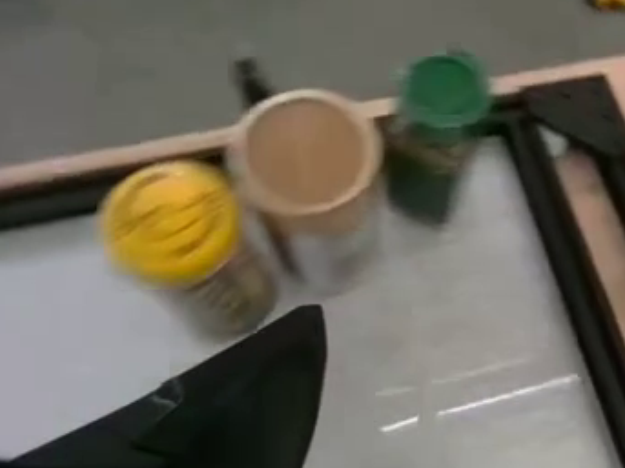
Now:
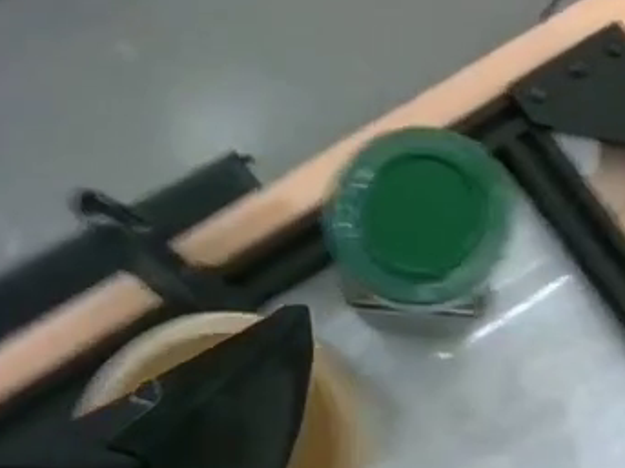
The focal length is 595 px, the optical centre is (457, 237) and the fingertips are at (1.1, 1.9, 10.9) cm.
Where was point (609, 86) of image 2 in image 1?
[586, 109]
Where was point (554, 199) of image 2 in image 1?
[529, 168]
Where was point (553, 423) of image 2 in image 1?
[484, 325]
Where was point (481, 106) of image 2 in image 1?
[500, 96]
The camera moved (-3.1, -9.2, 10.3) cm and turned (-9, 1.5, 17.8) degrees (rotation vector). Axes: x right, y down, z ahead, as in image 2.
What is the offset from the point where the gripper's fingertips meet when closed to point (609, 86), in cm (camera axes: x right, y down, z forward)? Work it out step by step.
In image 1: (586, 109)
Lens distortion: small
With the camera's turn undone = (586, 109) rotated by (9, -1.5, -17.8) degrees = (514, -24)
Shift in y = -24 - 86 = -110 px
Pixels from centre = -24 - 237 = -261 px
Depth = (focal length * move down - pixels from centre * move ahead) / shift = (595 * (-9.2) - (-261) * 10.3) / (-110) = (-5474 - (-2688.3)) / (-110) = -2785.7 / (-110) = 25.3 cm
Right of the camera = (x - centre x) * depth / focal length = (609 - 457) * 25.3 / 595 = 6.5 cm
Down from the camera = (y - centre y) * depth / focal length = (86 - 237) * 25.3 / 595 = -6.4 cm
From the fingertips = (right, down, depth) - fingertips = (6.5, -6.4, 25.3) - (1.1, 1.9, 10.9) = (5.4, -8.3, 14.4) cm
Is that point where the fingertips would close? no
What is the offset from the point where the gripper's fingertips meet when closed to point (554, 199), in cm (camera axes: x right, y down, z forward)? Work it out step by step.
In image 1: (529, 168)
Lens distortion: small
With the camera's turn undone = (529, 168) rotated by (9, -1.5, -17.8) degrees = (476, 55)
Shift in y = 55 - 199 = -144 px
Pixels from centre = 55 - 237 = -182 px
Depth = (focal length * move down - pixels from centre * move ahead) / shift = (595 * (-9.2) - (-182) * 10.3) / (-144) = (-5474 - (-1874.6)) / (-144) = -3599.4 / (-144) = 25.0 cm
Right of the camera = (x - centre x) * depth / focal length = (554 - 457) * 25.0 / 595 = 4.1 cm
Down from the camera = (y - centre y) * depth / focal length = (199 - 237) * 25.0 / 595 = -1.6 cm
From the fingertips = (right, down, depth) - fingertips = (4.1, -1.6, 25.0) - (1.1, 1.9, 10.9) = (3.0, -3.5, 14.1) cm
Is that point where the fingertips would close? no
